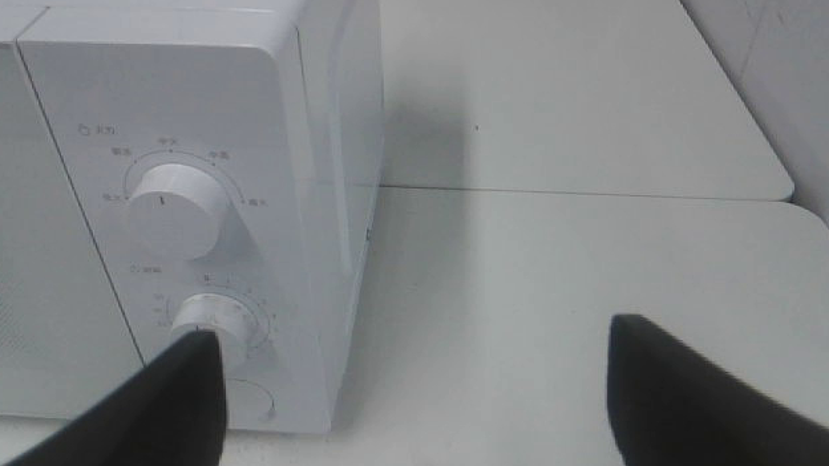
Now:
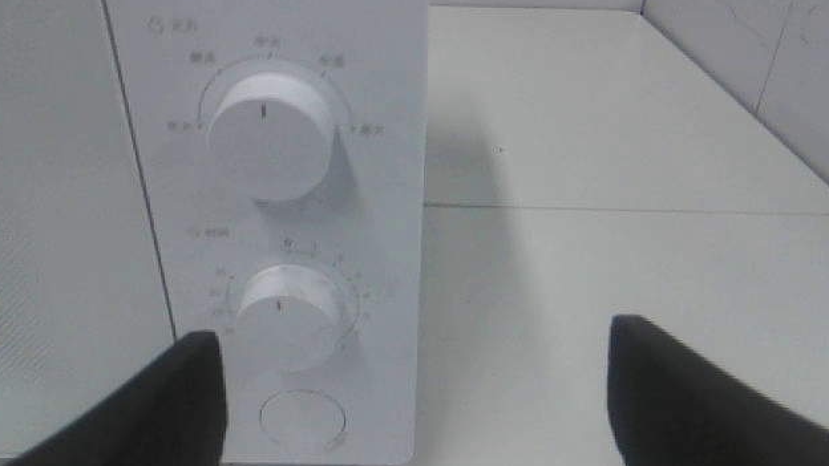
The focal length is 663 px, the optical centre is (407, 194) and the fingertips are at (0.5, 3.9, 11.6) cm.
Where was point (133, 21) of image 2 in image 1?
[67, 127]
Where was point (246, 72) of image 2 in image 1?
[154, 162]
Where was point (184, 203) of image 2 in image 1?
[124, 249]
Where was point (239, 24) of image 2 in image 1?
[145, 129]
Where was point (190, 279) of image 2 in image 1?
[137, 300]
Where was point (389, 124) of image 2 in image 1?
[271, 198]
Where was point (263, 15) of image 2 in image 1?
[161, 124]
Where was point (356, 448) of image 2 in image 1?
[285, 420]
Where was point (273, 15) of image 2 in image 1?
[168, 124]
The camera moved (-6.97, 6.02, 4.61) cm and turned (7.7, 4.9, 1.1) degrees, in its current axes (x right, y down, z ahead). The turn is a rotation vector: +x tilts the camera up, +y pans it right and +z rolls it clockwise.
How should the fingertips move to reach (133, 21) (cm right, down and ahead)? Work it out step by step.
In image 1: (67, 127)
Lens distortion: small
Without the rotation = (67, 127) rotated by (-7.7, -4.9, -1.1) degrees = (-7, 223)
Shift in y = 223 - 21 = 202 px
Pixels from centre = 223 - 194 = 29 px
Depth = (focal length * move down - pixels from centre * move ahead) / shift = (663 * 6.02 - 29 * 4.61) / 202 = (3991.26 - 133.69) / 202 = 3857.57 / 202 = 19.1 cm
Right of the camera = (x - centre x) * depth / focal length = (133 - 407) * 19.1 / 663 = -7.9 cm
Down from the camera = (y - centre y) * depth / focal length = (21 - 194) * 19.1 / 663 = -5.0 cm
Offset = (right, down, depth) - fingertips = (-7.9, -5.0, 19.1) - (0.5, 3.9, 11.6) = (-8.4, -8.9, 7.5) cm
Between the fingers? no
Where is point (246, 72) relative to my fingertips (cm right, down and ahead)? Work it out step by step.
In image 1: (154, 162)
Lens distortion: small
Without the rotation = (154, 162) rotated by (-7.7, -4.9, -1.1) degrees = (86, 257)
Shift in y = 257 - 72 = 185 px
Pixels from centre = 257 - 194 = 63 px
Depth = (focal length * move down - pixels from centre * move ahead) / shift = (663 * 6.02 - 63 * 4.61) / 185 = (3991.26 - 290.43) / 185 = 3700.83 / 185 = 20.0 cm
Right of the camera = (x - centre x) * depth / focal length = (246 - 407) * 20.0 / 663 = -4.9 cm
Down from the camera = (y - centre y) * depth / focal length = (72 - 194) * 20.0 / 663 = -3.7 cm
Offset = (right, down, depth) - fingertips = (-4.9, -3.7, 20.0) - (0.5, 3.9, 11.6) = (-5.4, -7.6, 8.4) cm
Between the fingers? no
